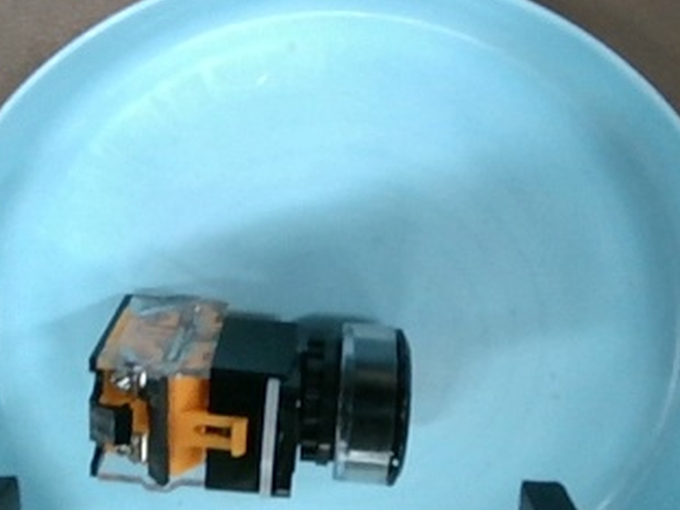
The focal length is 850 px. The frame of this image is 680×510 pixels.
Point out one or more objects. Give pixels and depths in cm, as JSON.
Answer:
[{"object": "orange switch", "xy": [251, 404], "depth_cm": 17.2}, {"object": "blue plate", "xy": [578, 221], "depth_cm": 18.8}]

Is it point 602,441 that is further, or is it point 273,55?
point 602,441

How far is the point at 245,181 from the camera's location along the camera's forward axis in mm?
187

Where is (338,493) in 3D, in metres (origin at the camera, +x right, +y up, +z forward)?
(0.000, -0.060, 0.219)

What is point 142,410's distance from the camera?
0.176 metres

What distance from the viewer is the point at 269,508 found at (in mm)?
221

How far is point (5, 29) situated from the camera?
0.181m

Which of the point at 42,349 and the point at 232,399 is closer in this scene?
the point at 232,399

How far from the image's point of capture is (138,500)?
219mm

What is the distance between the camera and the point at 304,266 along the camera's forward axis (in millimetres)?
196

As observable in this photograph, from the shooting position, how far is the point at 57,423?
0.686 feet

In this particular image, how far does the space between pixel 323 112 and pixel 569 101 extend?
5.1 cm

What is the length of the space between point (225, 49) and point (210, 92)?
0.034ft

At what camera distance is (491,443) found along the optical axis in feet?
0.697

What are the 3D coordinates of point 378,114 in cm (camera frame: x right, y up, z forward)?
(0.8, 3.0, 17.9)

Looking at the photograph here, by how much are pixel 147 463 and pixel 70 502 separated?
0.172 feet

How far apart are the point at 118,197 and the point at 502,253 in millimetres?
87
